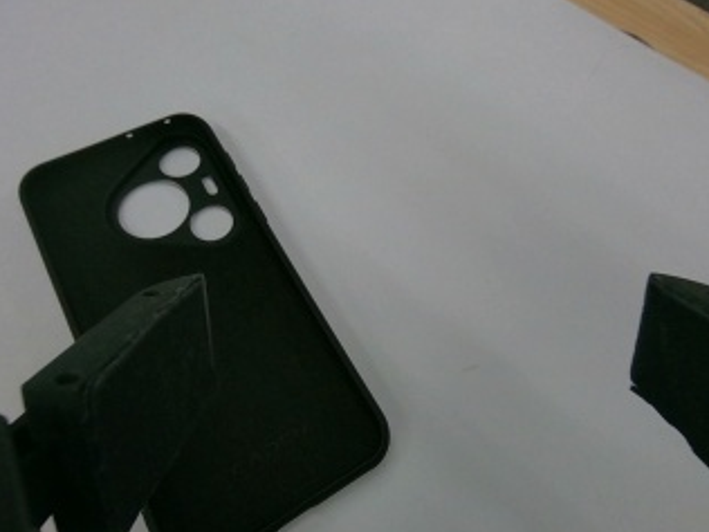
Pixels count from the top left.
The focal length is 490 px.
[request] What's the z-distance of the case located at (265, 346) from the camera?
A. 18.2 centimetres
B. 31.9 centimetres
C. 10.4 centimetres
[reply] A
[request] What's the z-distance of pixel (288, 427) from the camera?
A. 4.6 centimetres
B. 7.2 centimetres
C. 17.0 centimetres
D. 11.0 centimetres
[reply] C
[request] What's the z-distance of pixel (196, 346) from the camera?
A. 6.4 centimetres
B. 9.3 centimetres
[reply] B
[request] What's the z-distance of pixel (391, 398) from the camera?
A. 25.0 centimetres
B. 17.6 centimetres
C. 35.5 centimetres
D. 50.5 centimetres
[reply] B
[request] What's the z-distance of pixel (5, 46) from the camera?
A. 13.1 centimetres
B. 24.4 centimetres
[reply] B
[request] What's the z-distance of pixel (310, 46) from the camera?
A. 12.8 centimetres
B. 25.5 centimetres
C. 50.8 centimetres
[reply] B
